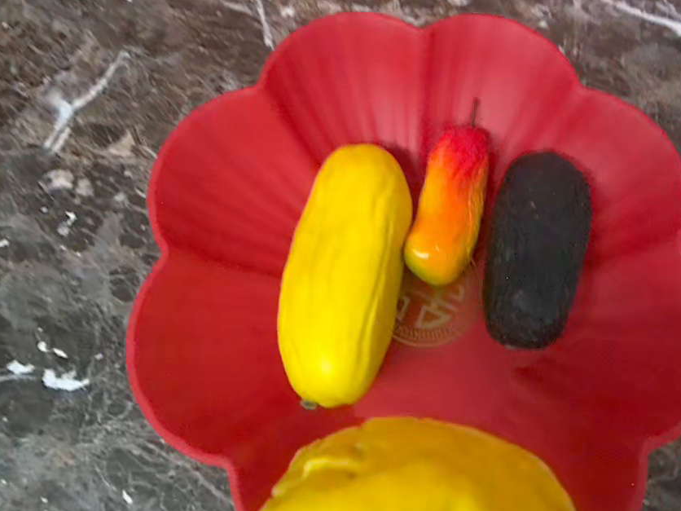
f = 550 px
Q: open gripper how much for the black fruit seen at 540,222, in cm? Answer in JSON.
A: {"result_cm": 4.3}
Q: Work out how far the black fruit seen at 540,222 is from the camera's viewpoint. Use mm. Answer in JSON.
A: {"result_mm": 249}
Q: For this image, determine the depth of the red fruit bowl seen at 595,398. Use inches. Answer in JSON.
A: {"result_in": 9.6}
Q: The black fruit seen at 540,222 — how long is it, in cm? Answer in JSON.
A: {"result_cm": 8.8}
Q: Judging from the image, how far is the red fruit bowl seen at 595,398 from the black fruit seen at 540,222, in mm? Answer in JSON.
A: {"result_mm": 77}
